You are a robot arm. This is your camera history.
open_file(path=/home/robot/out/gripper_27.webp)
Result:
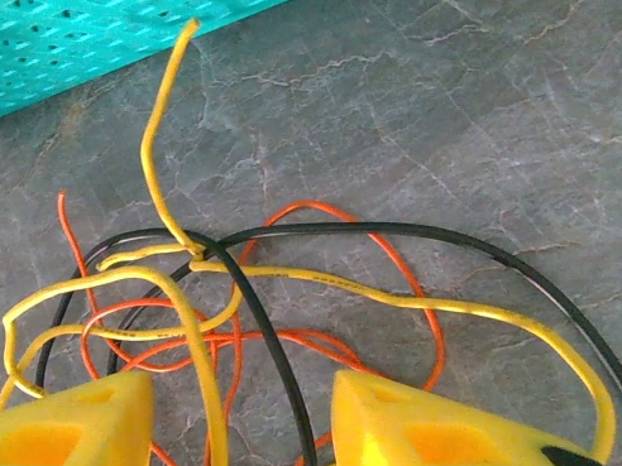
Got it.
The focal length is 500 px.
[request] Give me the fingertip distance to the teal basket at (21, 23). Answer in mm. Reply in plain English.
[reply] Around 96 millimetres to the teal basket at (21, 23).
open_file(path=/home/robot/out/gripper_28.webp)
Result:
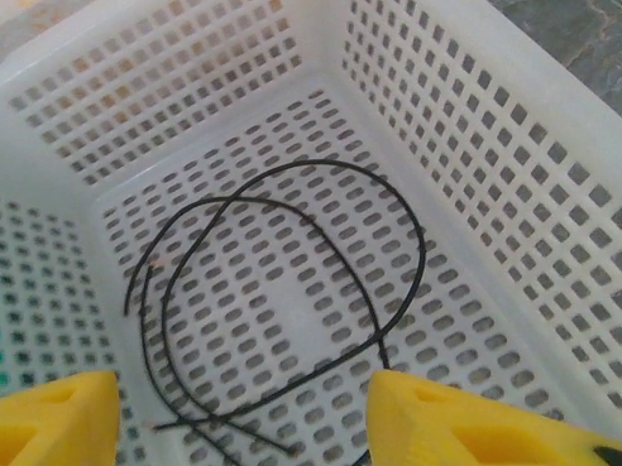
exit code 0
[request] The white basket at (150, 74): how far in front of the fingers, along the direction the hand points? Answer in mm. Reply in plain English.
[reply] 229 millimetres from the fingertips.
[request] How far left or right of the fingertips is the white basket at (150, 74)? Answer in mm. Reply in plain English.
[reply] Just about 55 millimetres left.
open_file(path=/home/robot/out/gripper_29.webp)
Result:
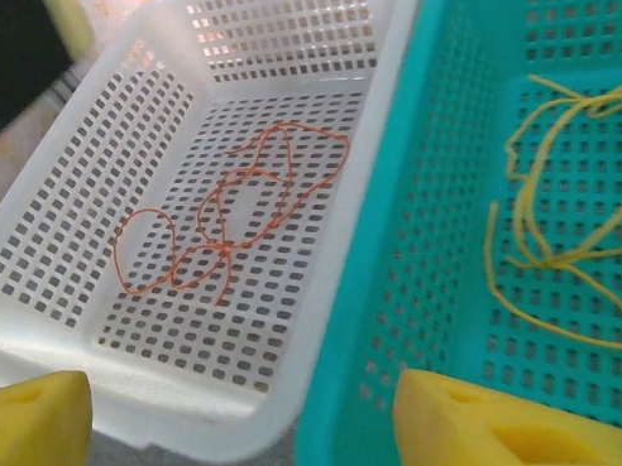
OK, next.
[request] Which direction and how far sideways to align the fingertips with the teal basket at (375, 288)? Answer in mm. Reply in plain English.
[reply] Something like 56 millimetres right.
